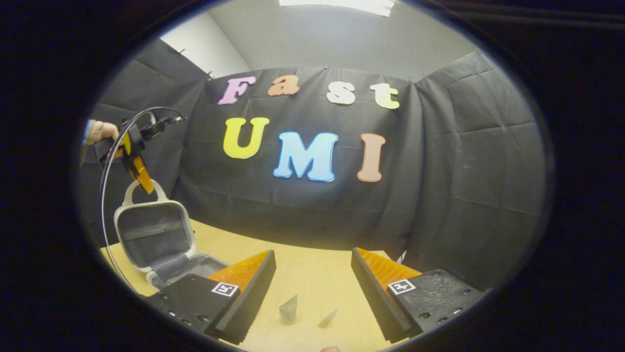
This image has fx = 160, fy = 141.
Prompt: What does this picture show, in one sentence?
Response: It shows a gripper's view of a wooden table with an open case and two small pointed objects, in front of black cloth with colourful letters reading "Fast UMI".

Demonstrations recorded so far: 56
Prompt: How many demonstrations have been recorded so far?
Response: 56 demonstrations

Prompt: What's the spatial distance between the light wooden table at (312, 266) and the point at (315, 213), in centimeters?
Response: Estimated: 35.3 cm.

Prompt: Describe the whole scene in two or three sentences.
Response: A fisheye view looks over a light wooden table with two small pointed objects on it, between the two jaws of a gripper in the foreground. On the left is an open light-coloured case with a handle, and above it a hand holds another device with yellow-orange parts. Black cloth hangs behind, with colourful letters on it spelling "Fast UMI".

